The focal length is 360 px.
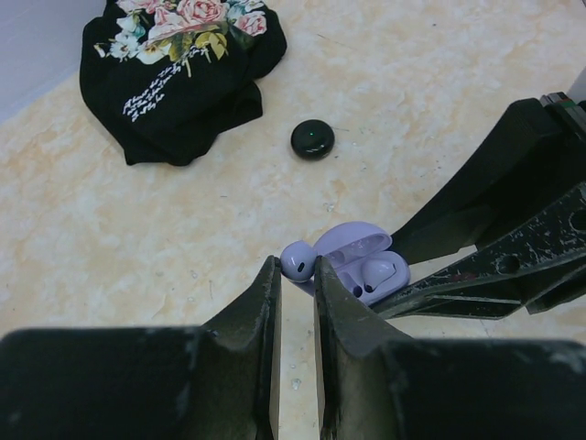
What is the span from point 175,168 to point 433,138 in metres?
0.296

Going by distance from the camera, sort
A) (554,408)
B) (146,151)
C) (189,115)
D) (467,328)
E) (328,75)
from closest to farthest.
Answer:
(554,408) → (467,328) → (189,115) → (146,151) → (328,75)

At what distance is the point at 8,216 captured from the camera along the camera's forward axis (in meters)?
0.429

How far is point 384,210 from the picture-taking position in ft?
1.183

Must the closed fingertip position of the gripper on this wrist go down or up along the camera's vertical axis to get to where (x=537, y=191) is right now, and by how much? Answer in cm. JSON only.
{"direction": "up", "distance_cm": 3.2}

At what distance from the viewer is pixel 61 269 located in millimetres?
387

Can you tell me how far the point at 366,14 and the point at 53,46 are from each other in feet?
1.453

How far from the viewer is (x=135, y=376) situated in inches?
1.23

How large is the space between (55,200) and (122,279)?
0.497ft

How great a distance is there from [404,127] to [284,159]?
0.456 feet

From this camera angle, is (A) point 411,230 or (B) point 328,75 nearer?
(A) point 411,230

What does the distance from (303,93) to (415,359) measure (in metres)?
0.444

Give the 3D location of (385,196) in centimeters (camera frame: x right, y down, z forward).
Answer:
(9.0, -2.5, 36.7)

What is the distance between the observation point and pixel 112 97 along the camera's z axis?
406 millimetres

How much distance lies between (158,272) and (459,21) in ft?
1.567

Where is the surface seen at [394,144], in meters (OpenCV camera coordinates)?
(0.106, -0.084, 0.392)

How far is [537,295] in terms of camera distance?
16.4cm

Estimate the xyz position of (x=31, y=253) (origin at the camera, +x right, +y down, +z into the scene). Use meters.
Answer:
(-0.302, 0.037, 0.401)

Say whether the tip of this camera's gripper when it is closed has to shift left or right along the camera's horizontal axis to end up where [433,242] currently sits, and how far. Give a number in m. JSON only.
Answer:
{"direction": "right", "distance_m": 0.073}

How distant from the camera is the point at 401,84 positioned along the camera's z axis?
426mm

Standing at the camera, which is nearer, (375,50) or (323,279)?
(323,279)

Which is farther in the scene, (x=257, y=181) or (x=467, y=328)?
(x=257, y=181)

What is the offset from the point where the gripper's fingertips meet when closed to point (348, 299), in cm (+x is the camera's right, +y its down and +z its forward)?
(1.3, 0.2, -5.1)

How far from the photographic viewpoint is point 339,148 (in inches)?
15.77

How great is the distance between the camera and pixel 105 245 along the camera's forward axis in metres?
0.391

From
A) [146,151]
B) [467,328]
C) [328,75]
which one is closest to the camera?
[467,328]

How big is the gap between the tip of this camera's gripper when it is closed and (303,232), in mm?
215
